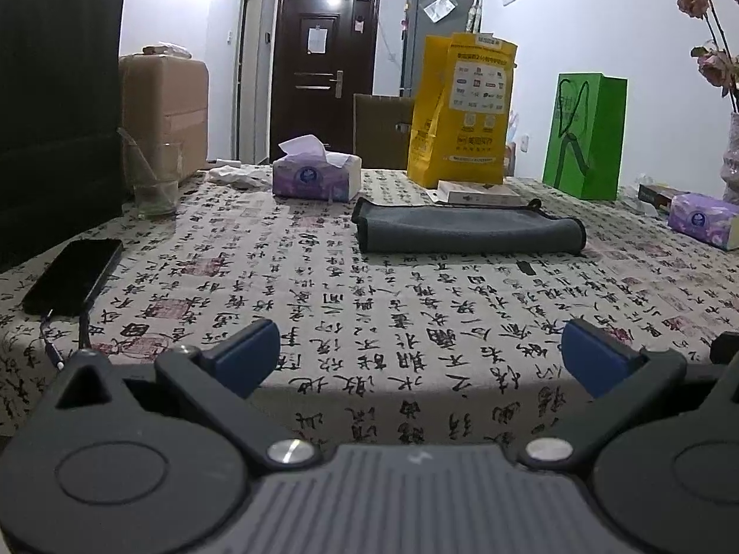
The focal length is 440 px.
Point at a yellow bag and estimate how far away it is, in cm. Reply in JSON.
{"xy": [461, 104], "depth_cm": 82.7}
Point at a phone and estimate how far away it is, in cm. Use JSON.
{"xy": [67, 288], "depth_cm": 30.6}
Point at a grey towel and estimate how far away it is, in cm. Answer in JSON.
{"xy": [386, 229], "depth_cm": 50.3}
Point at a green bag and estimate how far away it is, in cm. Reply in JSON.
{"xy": [583, 158], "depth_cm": 89.9}
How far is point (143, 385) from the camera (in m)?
0.075
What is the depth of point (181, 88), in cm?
67.5
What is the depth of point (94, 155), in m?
0.470
